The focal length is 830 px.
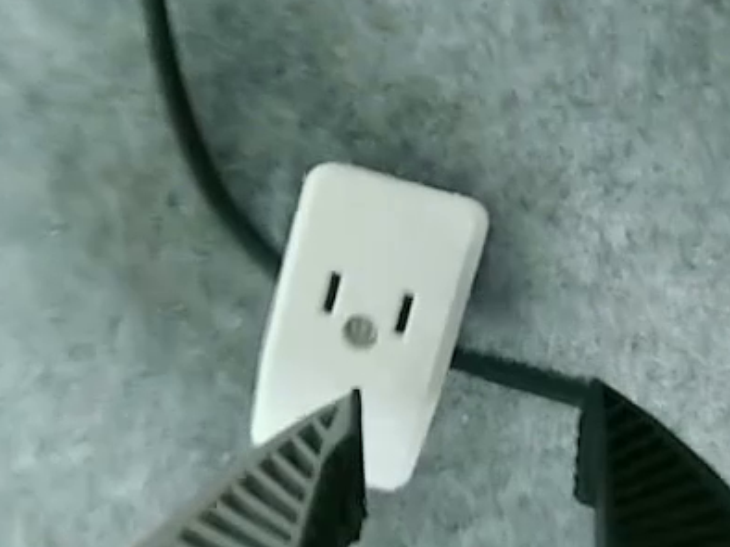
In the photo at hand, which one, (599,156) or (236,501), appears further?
(599,156)

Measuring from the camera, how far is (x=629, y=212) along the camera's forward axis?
0.478 ft

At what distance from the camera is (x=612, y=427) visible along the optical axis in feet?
0.368

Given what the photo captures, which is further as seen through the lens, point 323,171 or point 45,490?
point 45,490

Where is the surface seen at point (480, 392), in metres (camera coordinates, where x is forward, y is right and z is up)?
(0.158, 0.022, -0.023)

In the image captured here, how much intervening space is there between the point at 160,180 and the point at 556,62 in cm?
7.7

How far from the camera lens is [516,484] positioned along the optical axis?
0.525ft

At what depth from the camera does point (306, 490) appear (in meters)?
0.102

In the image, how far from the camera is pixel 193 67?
0.159 meters

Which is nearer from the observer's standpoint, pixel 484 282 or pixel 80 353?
pixel 484 282

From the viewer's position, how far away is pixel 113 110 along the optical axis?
16.4 centimetres

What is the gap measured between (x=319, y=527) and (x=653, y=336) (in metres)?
0.079

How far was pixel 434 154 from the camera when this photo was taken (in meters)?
0.152

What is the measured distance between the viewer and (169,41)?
0.515 ft

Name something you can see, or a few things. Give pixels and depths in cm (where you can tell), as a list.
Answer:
- black cord [195,143]
- white outlet socket [364,312]: 14.9 cm

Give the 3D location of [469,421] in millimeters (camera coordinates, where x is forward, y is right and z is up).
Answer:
(160, 20, -29)

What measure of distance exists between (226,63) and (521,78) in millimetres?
54

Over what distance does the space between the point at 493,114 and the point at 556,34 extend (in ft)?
0.057
